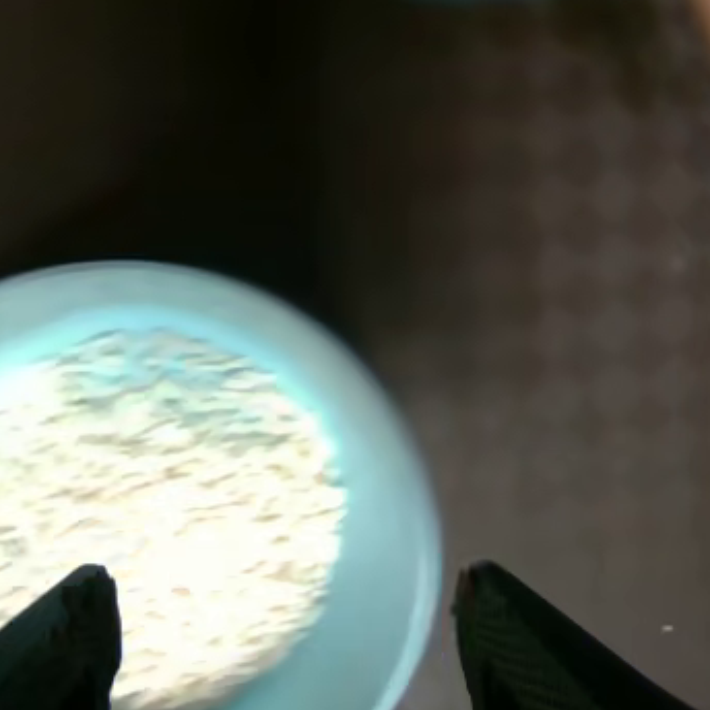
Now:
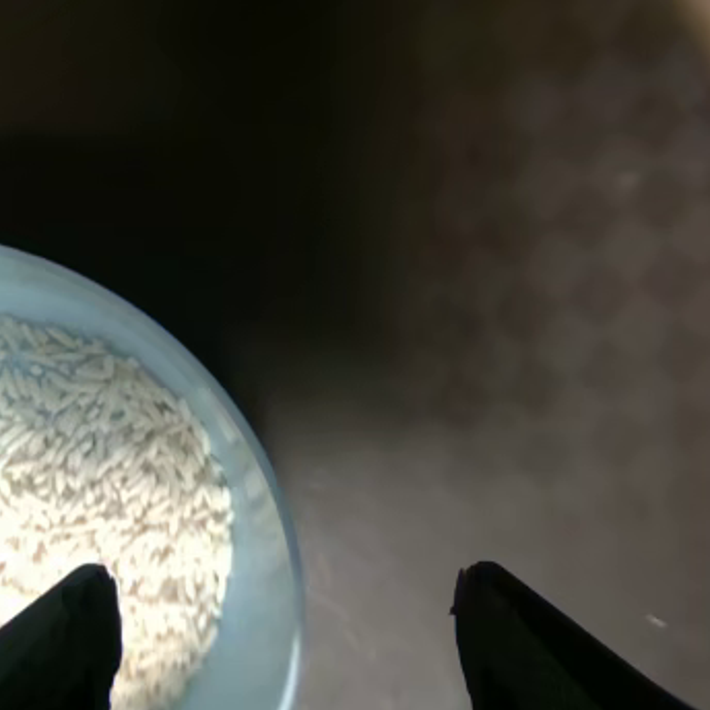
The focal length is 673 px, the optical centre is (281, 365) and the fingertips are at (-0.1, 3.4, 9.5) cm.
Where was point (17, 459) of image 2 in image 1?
[168, 450]
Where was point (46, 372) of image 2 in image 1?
[198, 379]
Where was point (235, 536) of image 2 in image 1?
[344, 529]
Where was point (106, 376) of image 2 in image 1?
[248, 387]
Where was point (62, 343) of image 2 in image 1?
[214, 356]
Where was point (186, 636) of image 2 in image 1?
[296, 611]
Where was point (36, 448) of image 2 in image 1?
[185, 443]
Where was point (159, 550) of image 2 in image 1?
[279, 537]
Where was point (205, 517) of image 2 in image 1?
[319, 512]
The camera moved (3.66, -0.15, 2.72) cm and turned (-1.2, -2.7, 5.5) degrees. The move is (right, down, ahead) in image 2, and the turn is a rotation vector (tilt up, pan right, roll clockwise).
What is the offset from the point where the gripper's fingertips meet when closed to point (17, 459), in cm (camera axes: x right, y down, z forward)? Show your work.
Match in image 1: (168, 450)
Lens distortion: small
With the camera's turn undone = (168, 450) rotated by (1.2, 2.7, -5.5) degrees = (208, 444)
Disparity in x = 208 − 17 = 191 px
Pixels from centre = 208 − 281 = -73 px
Depth = (focal length × move right − pixels from centre × move ahead) / disparity = (673 × 3.66 − (-73) × 2.72) / 191 = (2463.18 − (-198.56)) / 191 = 2661.74 / 191 = 13.9 cm
Right of the camera = (x − centre x) × depth / focal length = (17 − 281) × 13.9 / 673 = -5.5 cm
Down from the camera = (y − centre y) × depth / focal length = (459 − 365) × 13.9 / 673 = 1.9 cm
From the fingertips = (right, down, depth) − fingertips = (-5.5, 1.9, 13.9) − (-0.1, 3.4, 9.5) = (-5.4, -1.5, 4.4) cm
Between the fingers? no
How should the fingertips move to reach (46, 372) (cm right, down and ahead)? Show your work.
Match in image 1: (198, 379)
Lens distortion: small
With the camera's turn undone = (198, 379) rotated by (1.2, 2.7, -5.5) degrees = (231, 371)
Disparity in x = 231 − 46 = 185 px
Pixels from centre = 231 − 281 = -50 px
Depth = (focal length × move right − pixels from centre × move ahead) / disparity = (673 × 3.66 − (-50) × 2.72) / 185 = (2463.18 − (-136)) / 185 = 2599.18 / 185 = 14.0 cm
Right of the camera = (x − centre x) × depth / focal length = (46 − 281) × 14.0 / 673 = -4.9 cm
Down from the camera = (y − centre y) × depth / focal length = (372 − 365) × 14.0 / 673 = 0.1 cm
From the fingertips = (right, down, depth) − fingertips = (-4.9, 0.1, 14.0) − (-0.1, 3.4, 9.5) = (-4.8, -3.3, 4.5) cm
Between the fingers? no
